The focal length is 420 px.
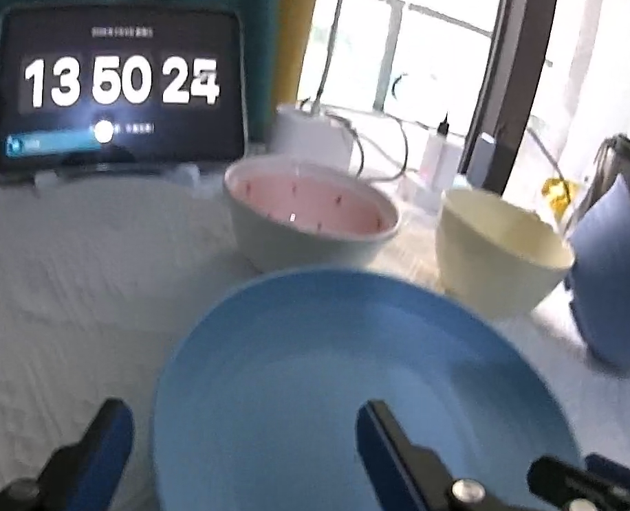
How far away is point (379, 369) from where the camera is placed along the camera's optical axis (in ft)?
0.662

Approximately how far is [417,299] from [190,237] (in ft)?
0.537

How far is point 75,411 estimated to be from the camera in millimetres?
151

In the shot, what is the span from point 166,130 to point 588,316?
386mm

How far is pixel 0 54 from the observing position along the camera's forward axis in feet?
0.882

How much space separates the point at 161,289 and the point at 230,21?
301 millimetres

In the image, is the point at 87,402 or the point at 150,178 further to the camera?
the point at 150,178

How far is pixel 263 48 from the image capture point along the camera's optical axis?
1.326 feet

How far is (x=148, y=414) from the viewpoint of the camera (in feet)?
0.535

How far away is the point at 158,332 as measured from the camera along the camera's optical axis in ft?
0.676

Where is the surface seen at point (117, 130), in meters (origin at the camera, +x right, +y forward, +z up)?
(-0.171, 0.335, 0.116)

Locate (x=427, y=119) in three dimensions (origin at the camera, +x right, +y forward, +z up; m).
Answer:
(0.612, 2.112, 0.725)

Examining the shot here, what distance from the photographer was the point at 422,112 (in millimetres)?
2090

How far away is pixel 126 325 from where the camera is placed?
0.204 metres

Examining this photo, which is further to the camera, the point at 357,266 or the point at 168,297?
the point at 357,266

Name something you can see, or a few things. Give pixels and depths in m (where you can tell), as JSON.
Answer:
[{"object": "cream bowl", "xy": [498, 251], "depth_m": 0.257}, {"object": "pink-lined bowl", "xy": [313, 216], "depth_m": 0.325}, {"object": "clock", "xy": [117, 86], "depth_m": 0.331}, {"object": "dark blue bowl", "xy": [622, 285]}, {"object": "light blue plate", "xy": [347, 463], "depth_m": 0.161}]

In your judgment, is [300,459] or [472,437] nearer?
[300,459]

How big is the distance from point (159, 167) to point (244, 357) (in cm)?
24.9
